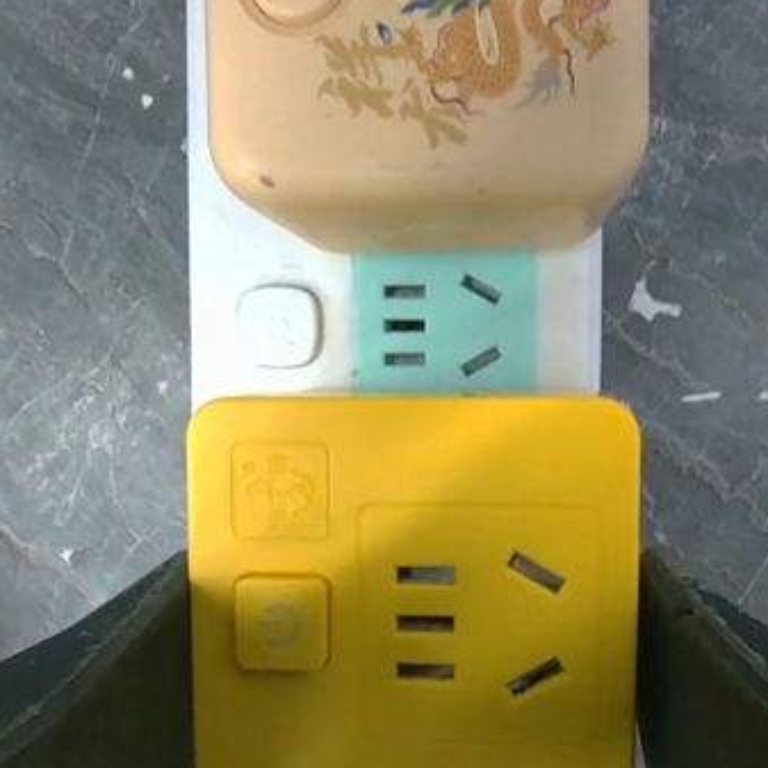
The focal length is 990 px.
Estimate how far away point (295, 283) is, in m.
0.184
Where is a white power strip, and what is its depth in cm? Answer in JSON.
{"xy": [254, 327], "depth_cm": 18.5}
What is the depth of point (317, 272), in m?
0.183
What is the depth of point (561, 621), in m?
0.125
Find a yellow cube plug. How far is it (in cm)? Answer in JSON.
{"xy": [450, 479], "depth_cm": 12.5}
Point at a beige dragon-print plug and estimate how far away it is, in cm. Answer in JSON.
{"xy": [427, 67], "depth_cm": 12.1}
